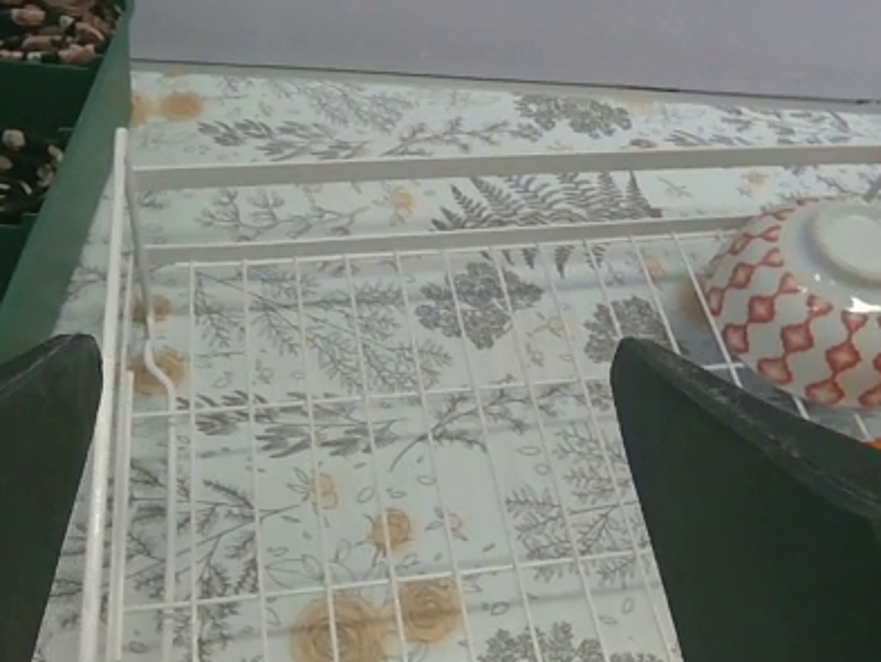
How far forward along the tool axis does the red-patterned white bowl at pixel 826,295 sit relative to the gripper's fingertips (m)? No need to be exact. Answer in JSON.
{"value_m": 0.16}
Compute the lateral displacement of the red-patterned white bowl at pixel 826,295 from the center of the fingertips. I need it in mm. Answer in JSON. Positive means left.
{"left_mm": -213}
